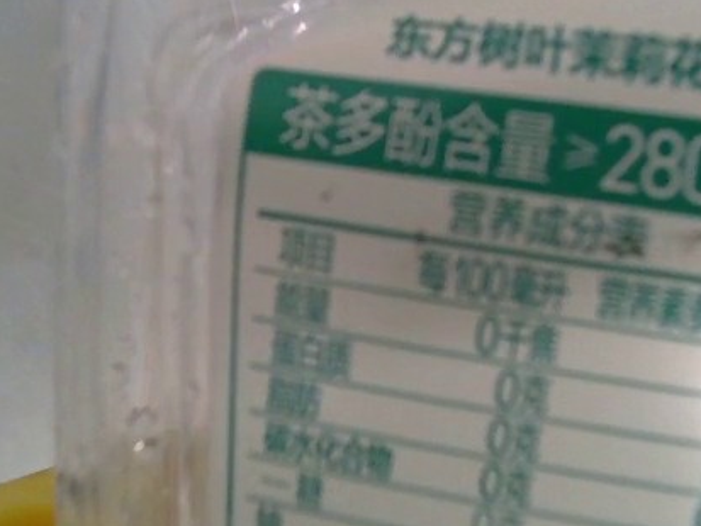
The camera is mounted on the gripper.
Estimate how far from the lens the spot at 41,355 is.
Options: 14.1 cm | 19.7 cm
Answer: 19.7 cm
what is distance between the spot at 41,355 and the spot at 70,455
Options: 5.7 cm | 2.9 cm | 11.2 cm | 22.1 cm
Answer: 2.9 cm
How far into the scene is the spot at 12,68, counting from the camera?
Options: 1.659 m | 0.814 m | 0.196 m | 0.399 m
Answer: 0.196 m
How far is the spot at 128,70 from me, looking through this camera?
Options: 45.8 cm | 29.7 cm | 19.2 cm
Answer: 19.2 cm
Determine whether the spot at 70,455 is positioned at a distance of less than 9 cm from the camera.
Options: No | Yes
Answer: No
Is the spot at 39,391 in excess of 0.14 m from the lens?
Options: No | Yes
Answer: Yes
